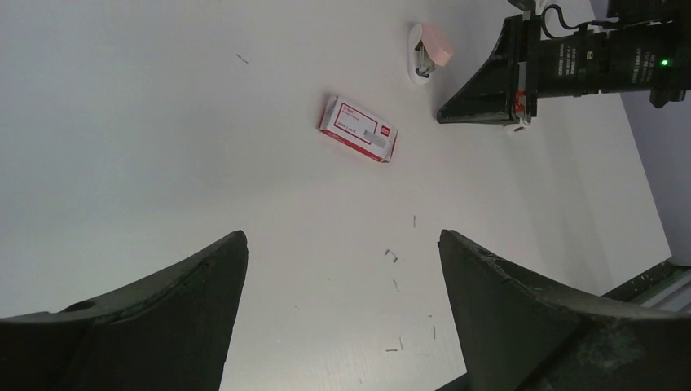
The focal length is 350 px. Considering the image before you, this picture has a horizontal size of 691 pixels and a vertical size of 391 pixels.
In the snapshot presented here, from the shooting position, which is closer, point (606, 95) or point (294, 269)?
point (294, 269)

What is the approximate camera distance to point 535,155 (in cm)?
47.8

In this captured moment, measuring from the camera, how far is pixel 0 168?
23.3cm

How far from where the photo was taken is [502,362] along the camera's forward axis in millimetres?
91

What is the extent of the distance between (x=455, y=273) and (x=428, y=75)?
1.100ft

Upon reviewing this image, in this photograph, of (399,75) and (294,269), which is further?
(399,75)

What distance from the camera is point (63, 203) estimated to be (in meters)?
0.244

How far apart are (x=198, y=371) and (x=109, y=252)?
0.198m

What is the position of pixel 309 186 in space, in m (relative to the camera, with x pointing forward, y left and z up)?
(0.326, 0.036, 0.012)

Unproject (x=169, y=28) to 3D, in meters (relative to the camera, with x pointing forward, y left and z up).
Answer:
(0.297, 0.153, 0.145)

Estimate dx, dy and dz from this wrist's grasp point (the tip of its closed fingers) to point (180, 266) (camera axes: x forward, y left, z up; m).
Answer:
(-0.046, 0.048, -0.003)

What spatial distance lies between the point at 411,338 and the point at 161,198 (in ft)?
0.847

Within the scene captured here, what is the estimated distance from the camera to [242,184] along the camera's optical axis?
0.300 meters

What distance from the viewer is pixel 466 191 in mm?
411

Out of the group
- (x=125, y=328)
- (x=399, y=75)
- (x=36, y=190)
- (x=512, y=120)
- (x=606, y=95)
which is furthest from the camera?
(x=606, y=95)

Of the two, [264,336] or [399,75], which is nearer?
[264,336]

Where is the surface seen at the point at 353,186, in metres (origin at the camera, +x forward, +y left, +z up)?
(0.346, -0.005, 0.012)

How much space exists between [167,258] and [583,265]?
0.511 metres

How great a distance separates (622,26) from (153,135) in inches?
15.96

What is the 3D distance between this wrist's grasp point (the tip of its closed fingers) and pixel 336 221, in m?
0.183

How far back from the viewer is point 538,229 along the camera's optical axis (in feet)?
1.486

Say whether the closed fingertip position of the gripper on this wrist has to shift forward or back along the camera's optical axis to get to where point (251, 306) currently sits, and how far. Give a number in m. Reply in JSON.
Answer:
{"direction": "forward", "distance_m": 0.136}

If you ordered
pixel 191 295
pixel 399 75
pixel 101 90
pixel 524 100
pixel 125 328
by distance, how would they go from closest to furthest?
pixel 125 328 < pixel 191 295 < pixel 101 90 < pixel 524 100 < pixel 399 75

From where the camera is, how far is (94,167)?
0.839 feet

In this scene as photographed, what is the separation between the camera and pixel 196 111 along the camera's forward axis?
295 mm

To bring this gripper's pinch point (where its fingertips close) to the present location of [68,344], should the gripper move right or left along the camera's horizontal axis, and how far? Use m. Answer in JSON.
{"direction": "left", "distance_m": 0.041}

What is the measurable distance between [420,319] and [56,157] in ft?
1.099
